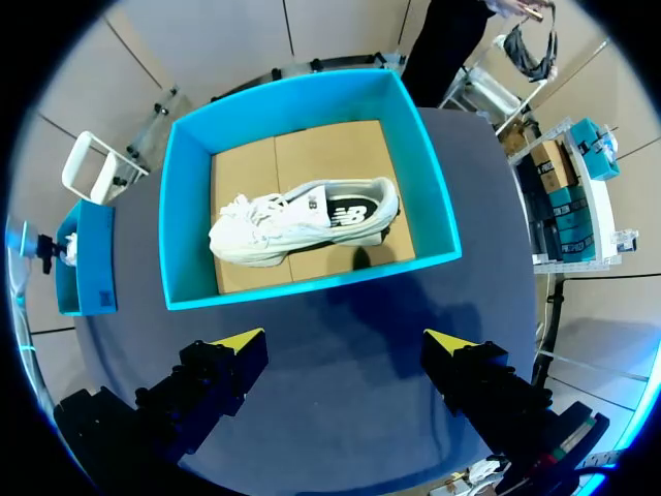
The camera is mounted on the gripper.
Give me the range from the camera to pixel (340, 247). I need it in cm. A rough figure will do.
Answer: about 36 centimetres
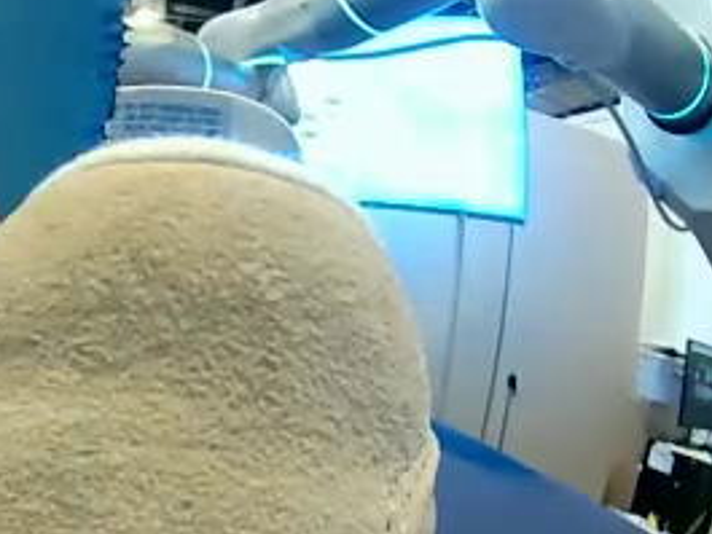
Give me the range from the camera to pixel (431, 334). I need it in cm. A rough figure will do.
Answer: about 234 centimetres
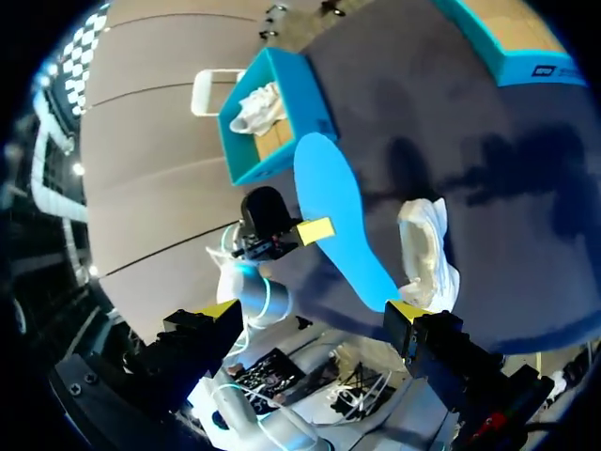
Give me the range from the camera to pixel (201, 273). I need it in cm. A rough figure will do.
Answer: about 145 centimetres
